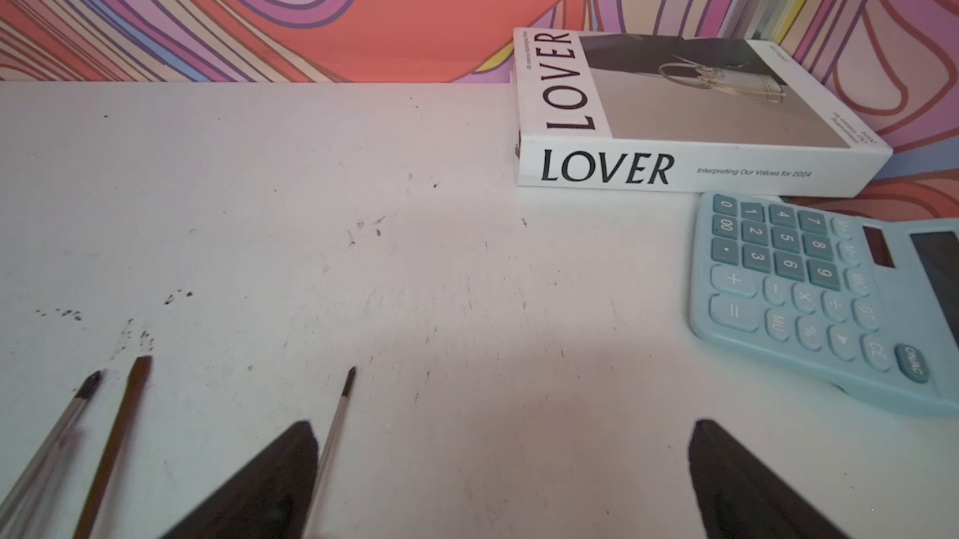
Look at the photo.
Prompt: From fingertips to the pale blue calculator at [893, 308], what's the distance?
Response: About 23.5 cm.

